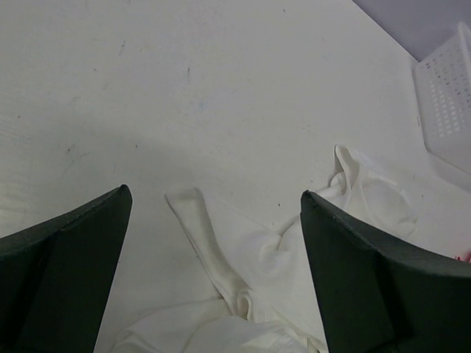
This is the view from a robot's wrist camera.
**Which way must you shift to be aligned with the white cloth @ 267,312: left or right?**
right

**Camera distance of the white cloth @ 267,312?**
approximately 0.29 m

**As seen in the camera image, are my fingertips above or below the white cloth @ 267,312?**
above

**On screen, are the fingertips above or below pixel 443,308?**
above

